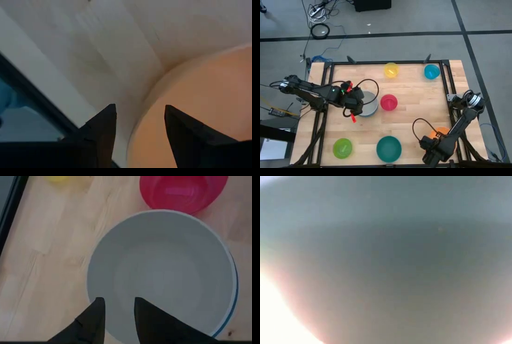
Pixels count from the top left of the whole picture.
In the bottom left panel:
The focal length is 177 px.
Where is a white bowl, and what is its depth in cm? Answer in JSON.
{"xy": [164, 269], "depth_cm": 24.9}
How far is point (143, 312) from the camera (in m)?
0.088
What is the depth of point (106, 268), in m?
0.231
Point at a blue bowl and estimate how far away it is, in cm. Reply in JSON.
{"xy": [233, 298], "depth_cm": 17.2}
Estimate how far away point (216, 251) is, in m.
0.186
